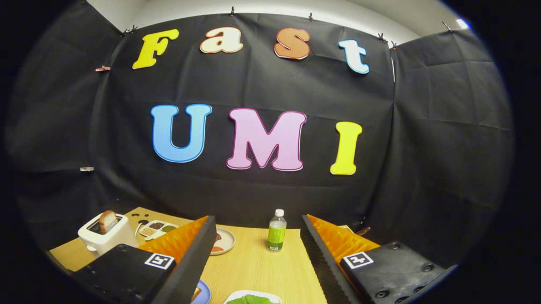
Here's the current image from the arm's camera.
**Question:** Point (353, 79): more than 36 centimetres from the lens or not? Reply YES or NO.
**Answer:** YES.

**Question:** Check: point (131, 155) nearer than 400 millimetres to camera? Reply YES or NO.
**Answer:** NO.

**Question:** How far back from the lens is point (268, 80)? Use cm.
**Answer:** Maybe 76.5 centimetres.

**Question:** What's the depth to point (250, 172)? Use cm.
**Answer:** It's about 78.3 centimetres away.

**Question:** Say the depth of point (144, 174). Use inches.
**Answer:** 29.5 inches from the camera.

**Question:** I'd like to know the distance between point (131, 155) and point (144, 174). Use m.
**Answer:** Straight line: 0.145 metres.

